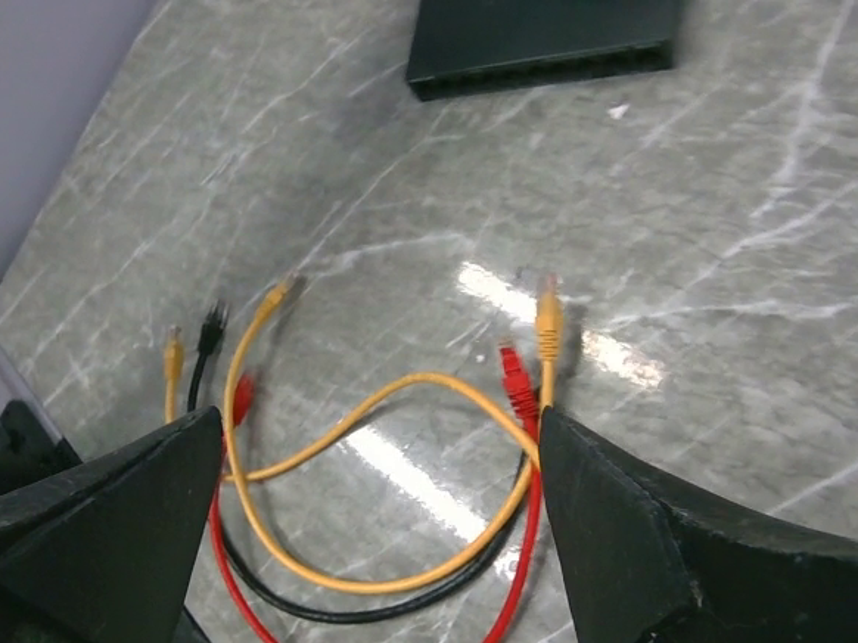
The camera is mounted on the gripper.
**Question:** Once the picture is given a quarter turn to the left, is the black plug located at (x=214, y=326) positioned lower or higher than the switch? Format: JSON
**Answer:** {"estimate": "lower"}

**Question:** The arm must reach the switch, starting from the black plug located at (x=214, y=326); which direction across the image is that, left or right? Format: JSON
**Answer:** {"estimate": "right"}

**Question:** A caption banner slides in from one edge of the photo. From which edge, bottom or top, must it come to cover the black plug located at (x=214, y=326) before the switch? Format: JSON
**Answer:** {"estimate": "bottom"}

